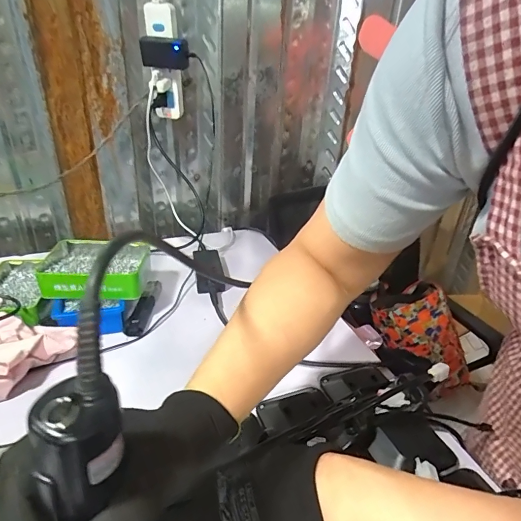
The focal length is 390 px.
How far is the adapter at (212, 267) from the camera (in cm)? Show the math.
Edge pixels: (203, 249), (208, 292)
Actual span ≈ 8.3 cm
Apparent span = sqrt((208 - 203)^2 + (292 - 249)^2) = 43 px
Distance from the camera = focal length * actual span / apparent span = 390 * 8.3 / 43 = 75.3 cm
